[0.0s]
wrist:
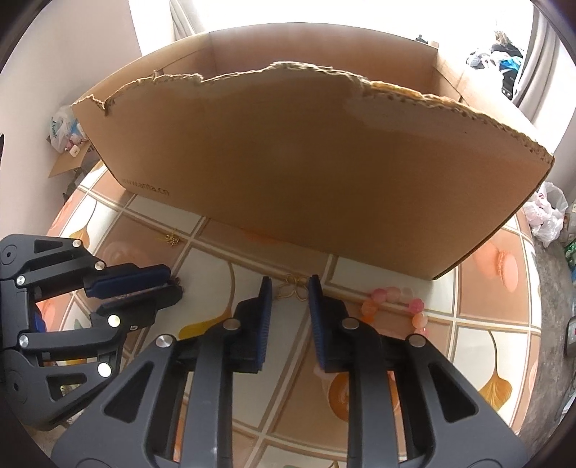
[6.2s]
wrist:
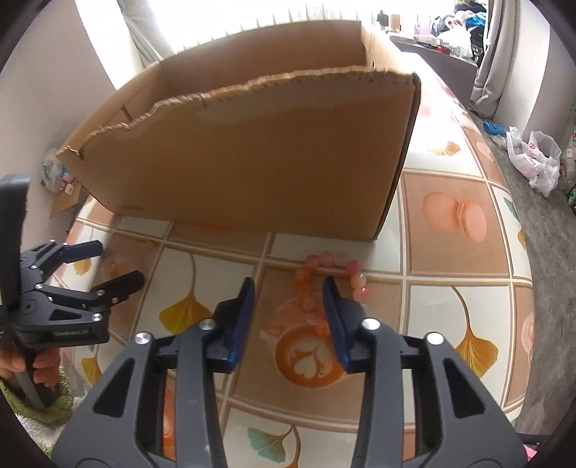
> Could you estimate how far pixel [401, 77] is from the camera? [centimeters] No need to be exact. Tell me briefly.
5 centimeters.
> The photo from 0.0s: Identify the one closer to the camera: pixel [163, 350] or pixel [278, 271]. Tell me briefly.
Pixel [163, 350], by the look of it.
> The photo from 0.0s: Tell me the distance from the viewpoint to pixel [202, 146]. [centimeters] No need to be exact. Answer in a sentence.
I'd say 9 centimeters.
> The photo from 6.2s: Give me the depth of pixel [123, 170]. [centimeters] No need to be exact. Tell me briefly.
About 12 centimeters from the camera.
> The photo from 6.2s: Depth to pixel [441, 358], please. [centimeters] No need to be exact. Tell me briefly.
Maybe 5 centimeters.
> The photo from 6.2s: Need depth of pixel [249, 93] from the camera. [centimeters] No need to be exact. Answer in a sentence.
It's about 7 centimeters away.
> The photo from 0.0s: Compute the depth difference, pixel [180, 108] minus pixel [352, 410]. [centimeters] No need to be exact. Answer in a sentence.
Pixel [180, 108] sits 3 centimeters further back.
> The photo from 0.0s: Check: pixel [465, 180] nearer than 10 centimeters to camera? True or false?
true
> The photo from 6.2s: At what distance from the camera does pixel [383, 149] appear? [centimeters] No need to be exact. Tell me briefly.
Approximately 8 centimeters.
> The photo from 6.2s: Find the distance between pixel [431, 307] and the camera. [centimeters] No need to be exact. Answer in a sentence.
That's 11 centimeters.
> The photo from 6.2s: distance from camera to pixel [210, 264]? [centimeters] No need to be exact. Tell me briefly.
16 centimeters or so.
